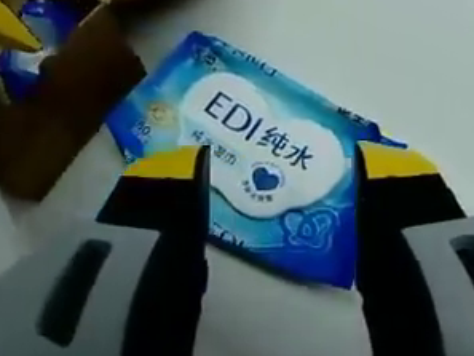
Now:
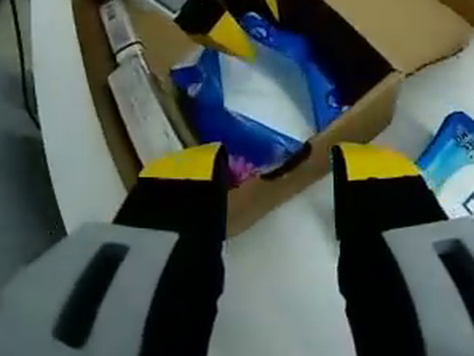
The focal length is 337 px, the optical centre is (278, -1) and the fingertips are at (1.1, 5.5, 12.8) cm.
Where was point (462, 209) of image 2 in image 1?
[205, 115]
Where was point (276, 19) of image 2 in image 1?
out of view
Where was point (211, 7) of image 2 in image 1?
out of view
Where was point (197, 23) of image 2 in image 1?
out of view
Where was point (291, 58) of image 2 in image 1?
[57, 22]
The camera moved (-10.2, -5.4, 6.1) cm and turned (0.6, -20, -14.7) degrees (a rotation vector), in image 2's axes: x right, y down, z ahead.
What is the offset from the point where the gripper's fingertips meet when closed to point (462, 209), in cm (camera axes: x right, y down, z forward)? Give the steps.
Match in image 1: (205, 115)
Lens distortion: too large to triangulate
Depth by eye ~ 14.9 cm
Right of the camera ~ 10.9 cm
Down from the camera ~ 12.6 cm
From the fingertips = (right, down, depth) - fingertips = (10.9, 12.6, 14.9) - (1.1, 5.5, 12.8) = (9.8, 7.1, 2.1) cm
Between the fingers? no
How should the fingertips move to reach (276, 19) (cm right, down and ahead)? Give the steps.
Match in image 1: out of view, so can't triangulate
Depth by eye ~ 24.3 cm
Right of the camera = (x - centre x) * depth / focal length = (276 - 278) * 24.3 / 337 = -0.1 cm
Down from the camera = (y - centre y) * depth / focal length = (19 - (-1)) * 24.3 / 337 = 1.4 cm
From the fingertips = (right, down, depth) - fingertips = (-0.1, 1.4, 24.3) - (1.1, 5.5, 12.8) = (-1.2, -4.1, 11.5) cm
Between the fingers? no
